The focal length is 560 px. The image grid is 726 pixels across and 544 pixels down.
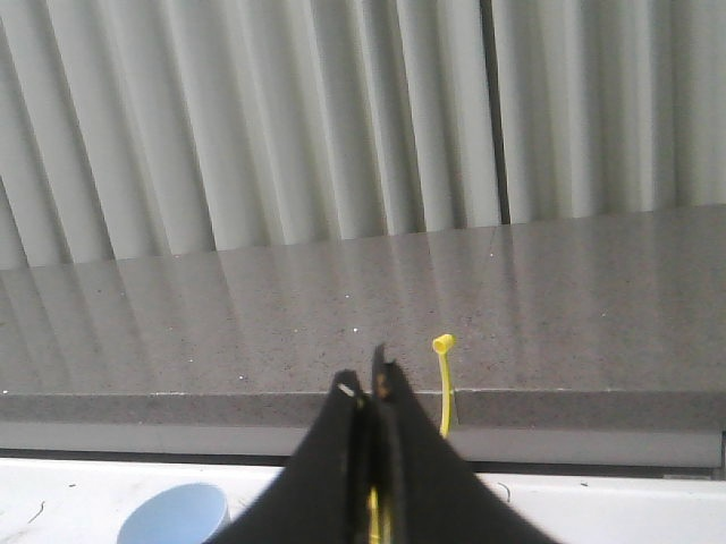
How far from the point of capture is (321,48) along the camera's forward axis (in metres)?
1.103

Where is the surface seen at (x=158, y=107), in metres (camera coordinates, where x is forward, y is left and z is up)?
(1.267, 0.453, 0.343)

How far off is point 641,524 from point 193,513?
36.2cm

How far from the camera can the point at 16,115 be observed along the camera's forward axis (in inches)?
52.99

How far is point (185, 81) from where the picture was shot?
1206 mm

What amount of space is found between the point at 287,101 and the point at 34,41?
1.989 feet

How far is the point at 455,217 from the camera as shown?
3.882 ft

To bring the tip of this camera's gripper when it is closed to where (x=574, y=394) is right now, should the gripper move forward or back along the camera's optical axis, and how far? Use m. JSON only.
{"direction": "forward", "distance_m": 0.389}

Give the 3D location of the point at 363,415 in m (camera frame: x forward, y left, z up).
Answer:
(0.094, -0.001, -0.026)

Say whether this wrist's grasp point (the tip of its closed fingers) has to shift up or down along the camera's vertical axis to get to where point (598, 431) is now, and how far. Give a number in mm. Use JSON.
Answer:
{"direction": "down", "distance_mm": 126}

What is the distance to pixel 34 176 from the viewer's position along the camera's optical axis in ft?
4.541

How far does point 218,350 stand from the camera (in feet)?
2.409

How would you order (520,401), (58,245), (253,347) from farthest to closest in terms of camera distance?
(58,245), (253,347), (520,401)

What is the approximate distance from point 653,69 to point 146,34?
1012 millimetres

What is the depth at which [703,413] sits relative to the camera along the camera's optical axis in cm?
47.8

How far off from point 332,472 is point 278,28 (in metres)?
1.185

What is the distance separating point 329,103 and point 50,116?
68.2cm

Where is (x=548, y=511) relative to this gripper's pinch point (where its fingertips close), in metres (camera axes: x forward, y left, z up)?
(0.383, -0.164, -0.192)

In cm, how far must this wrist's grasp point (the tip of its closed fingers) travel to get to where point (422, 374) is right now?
47.5

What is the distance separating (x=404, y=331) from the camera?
693 mm

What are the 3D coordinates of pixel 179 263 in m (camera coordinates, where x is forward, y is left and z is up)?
(1.250, 0.401, -0.010)

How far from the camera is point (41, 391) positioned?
70.6 centimetres

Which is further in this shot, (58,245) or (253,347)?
(58,245)

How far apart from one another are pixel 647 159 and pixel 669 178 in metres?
0.064

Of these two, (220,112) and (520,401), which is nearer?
(520,401)

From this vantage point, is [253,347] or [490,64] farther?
[490,64]

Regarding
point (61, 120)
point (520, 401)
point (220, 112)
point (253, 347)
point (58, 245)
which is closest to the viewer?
point (520, 401)
